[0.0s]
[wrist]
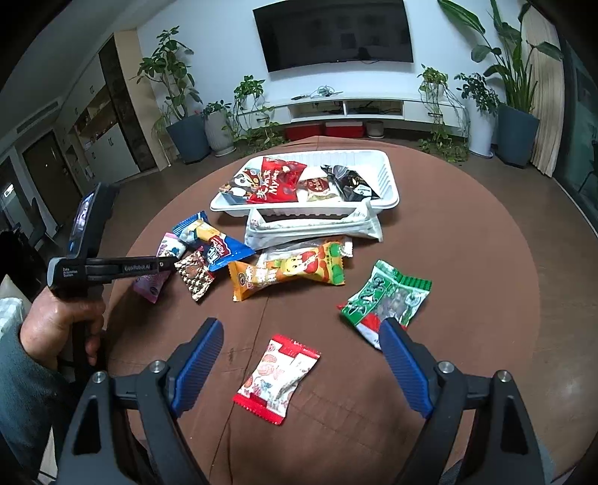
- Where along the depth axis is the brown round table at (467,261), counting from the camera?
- That's 21.3 cm.
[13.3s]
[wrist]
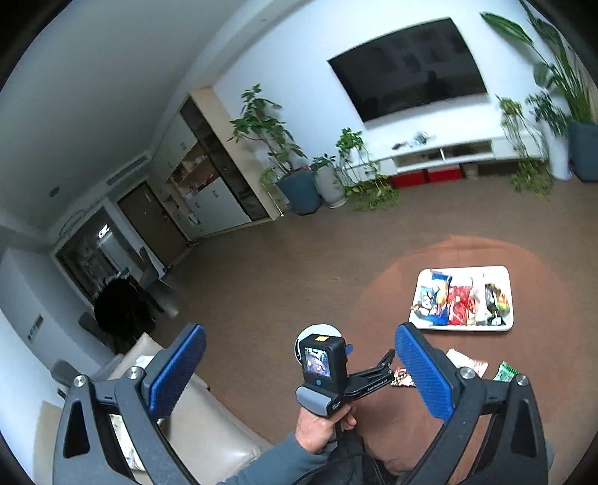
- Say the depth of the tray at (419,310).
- It's 52.1 cm away.
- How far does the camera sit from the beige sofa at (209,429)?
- Depth: 55.2 cm.
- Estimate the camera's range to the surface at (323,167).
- The surface at (323,167) sits about 244.0 cm away.
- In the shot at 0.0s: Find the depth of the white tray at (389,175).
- Close to 32.0 cm.
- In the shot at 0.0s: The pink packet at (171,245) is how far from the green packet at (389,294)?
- Best guess: 28.5 cm.
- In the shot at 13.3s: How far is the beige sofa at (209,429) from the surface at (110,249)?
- Close to 529.2 cm.
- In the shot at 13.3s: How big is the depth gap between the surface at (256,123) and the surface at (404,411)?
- Around 176.8 cm deeper.
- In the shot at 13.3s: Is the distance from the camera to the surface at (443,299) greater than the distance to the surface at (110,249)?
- No
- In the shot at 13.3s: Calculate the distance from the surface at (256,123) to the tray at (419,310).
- It comes to 239.2 cm.
